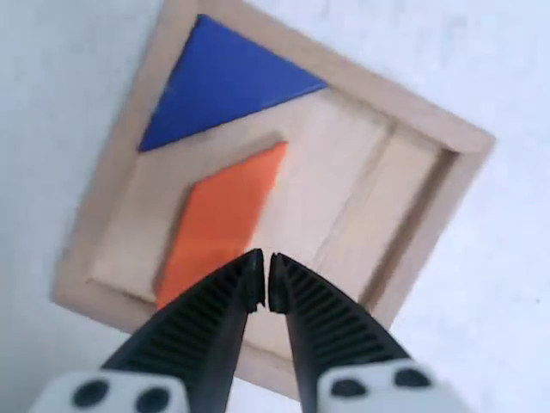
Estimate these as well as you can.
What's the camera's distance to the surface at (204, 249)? Estimated at 14.9 centimeters.
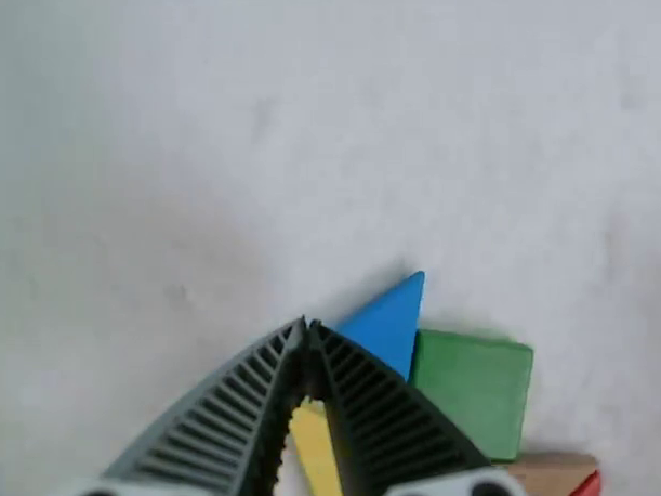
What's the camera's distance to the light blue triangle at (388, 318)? Estimated at 13.8 centimeters.
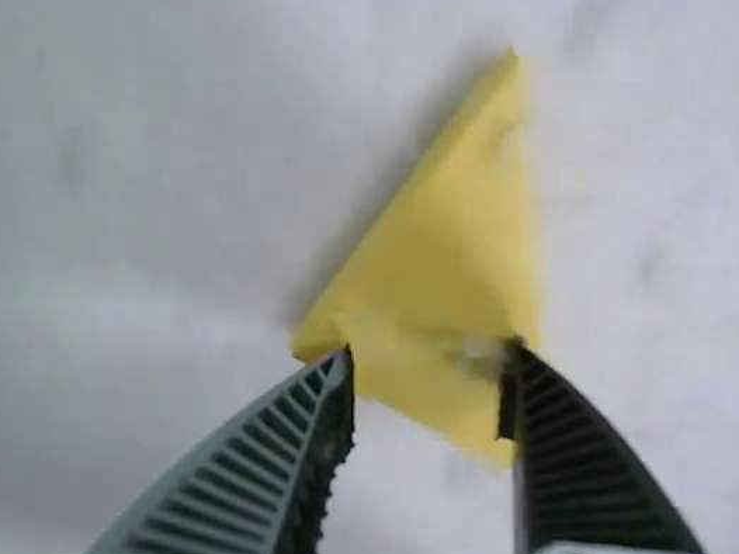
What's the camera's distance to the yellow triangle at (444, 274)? Estimated at 11.9 centimeters.
